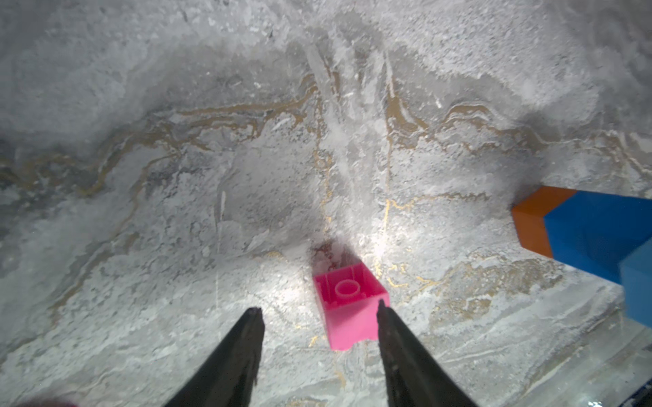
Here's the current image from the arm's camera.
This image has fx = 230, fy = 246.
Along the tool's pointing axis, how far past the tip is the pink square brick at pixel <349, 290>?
Still 19 mm.

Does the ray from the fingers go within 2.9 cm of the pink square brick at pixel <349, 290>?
Yes.

